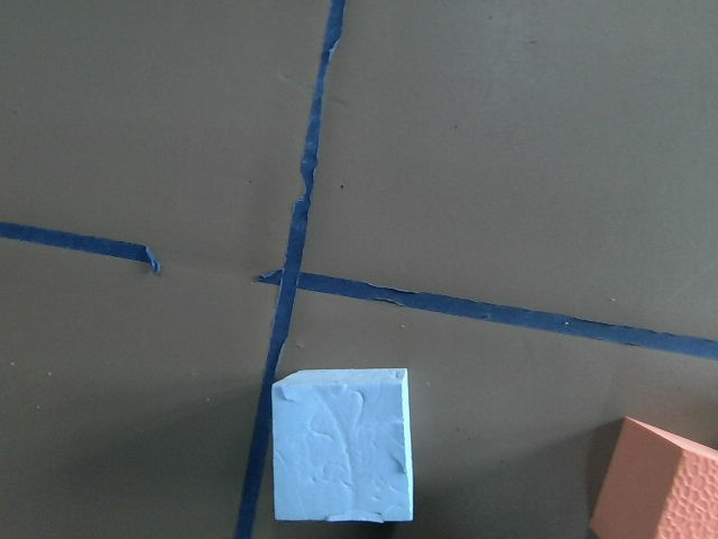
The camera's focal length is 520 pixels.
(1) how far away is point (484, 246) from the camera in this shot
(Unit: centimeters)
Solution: 28.7
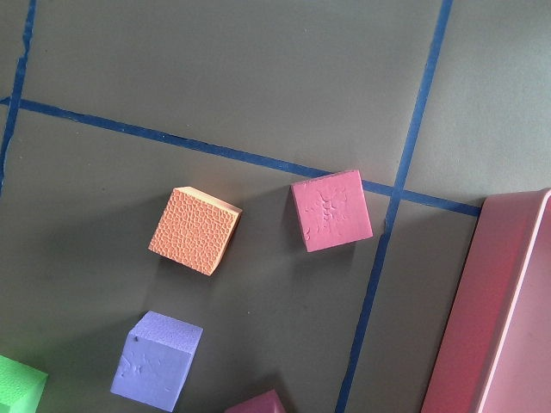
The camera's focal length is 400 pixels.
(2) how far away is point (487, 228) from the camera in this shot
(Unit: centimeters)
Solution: 38.2
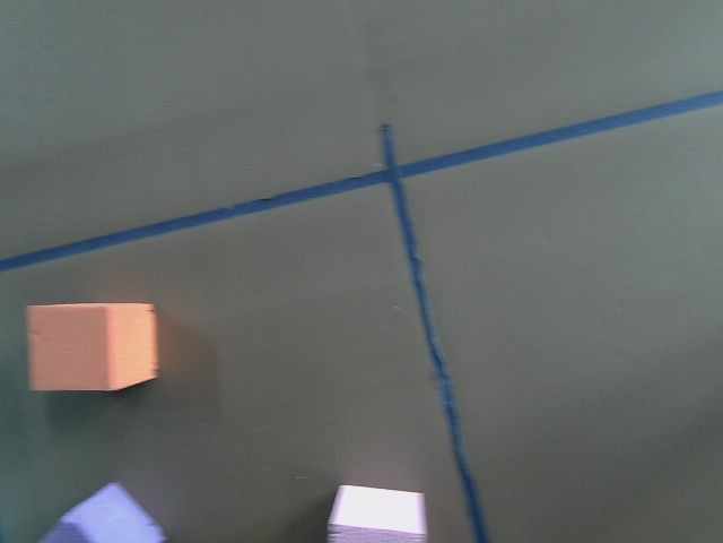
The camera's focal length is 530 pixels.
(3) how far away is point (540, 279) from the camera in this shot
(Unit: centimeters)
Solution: 39.4
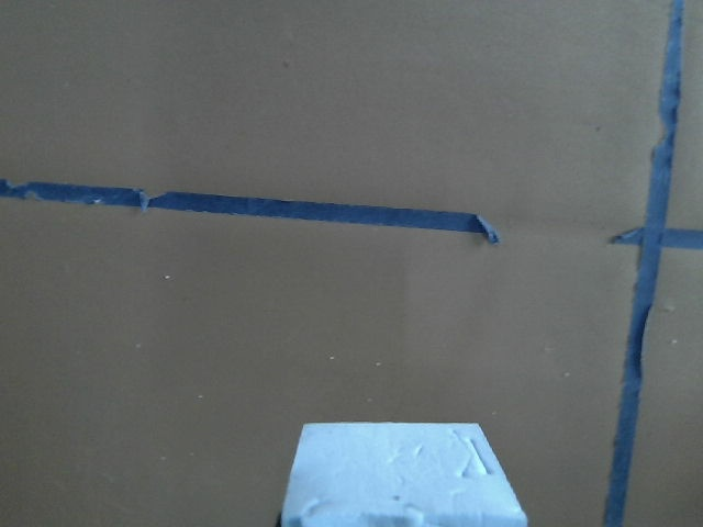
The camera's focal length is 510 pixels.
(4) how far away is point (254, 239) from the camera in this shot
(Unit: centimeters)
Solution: 27.5
